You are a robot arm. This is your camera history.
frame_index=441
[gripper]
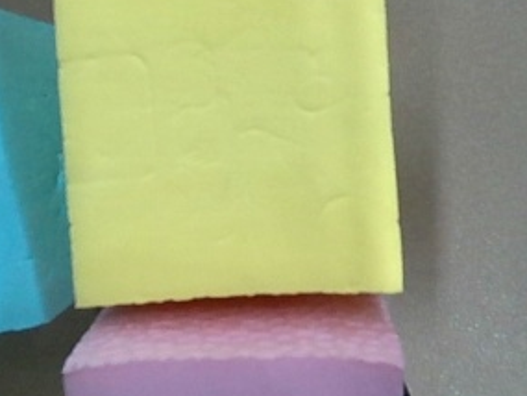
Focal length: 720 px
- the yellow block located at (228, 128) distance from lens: 126 millimeters
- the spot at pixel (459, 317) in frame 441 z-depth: 187 millimeters
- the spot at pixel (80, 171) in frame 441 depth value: 130 millimeters
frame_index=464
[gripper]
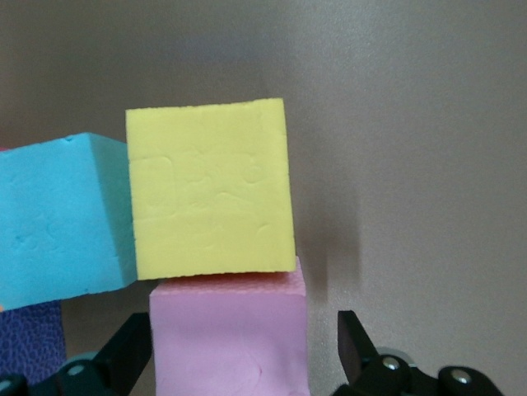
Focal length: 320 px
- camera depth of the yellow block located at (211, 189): 116 millimeters
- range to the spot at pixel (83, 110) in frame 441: 128 millimeters
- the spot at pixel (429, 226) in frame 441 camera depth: 185 millimeters
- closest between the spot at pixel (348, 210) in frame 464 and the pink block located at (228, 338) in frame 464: the pink block located at (228, 338) in frame 464
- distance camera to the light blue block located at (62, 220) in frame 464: 120 millimeters
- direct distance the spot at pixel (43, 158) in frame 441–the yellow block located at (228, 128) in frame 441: 41 millimeters
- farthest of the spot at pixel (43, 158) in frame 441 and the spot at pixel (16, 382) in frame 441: the spot at pixel (16, 382) in frame 441
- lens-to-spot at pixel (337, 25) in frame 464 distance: 171 millimeters
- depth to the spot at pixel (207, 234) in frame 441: 129 millimeters
